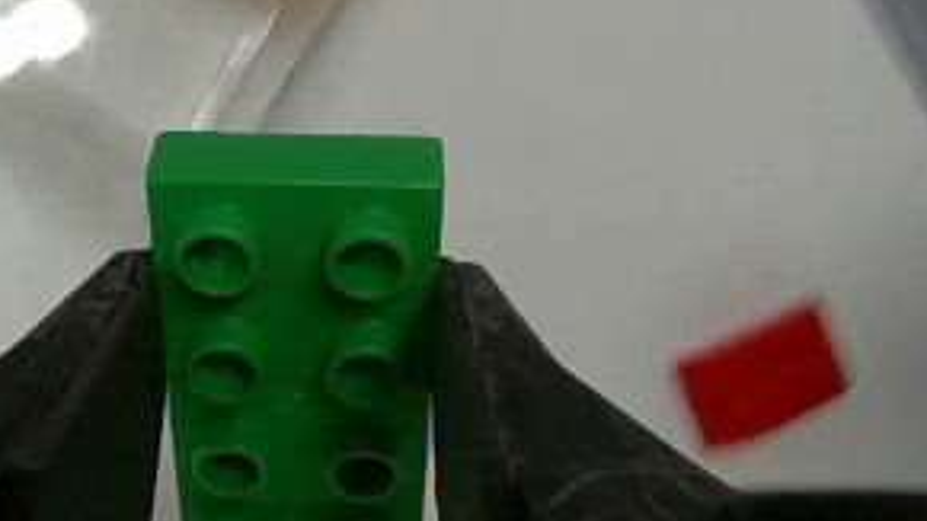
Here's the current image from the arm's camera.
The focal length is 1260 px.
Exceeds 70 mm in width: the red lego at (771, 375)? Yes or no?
no
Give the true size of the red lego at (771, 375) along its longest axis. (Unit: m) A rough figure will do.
0.05 m
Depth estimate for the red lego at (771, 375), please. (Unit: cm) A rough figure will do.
41 cm
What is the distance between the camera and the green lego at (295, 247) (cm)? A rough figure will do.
14 cm
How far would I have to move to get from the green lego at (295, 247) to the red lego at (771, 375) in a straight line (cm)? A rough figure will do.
31 cm
